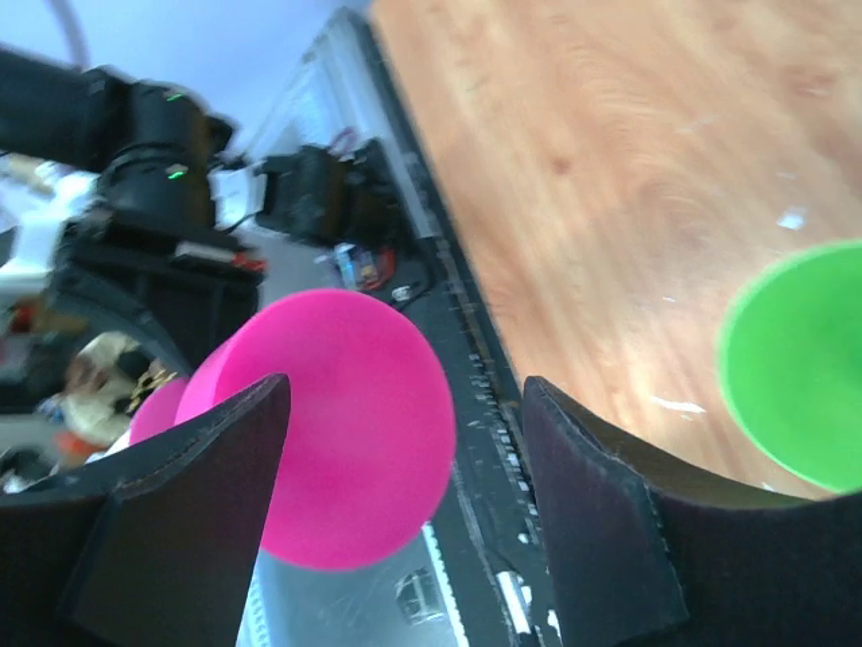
(1) How far is it from the fingertips to the green cup, in centimeters?
Solution: 17.6cm
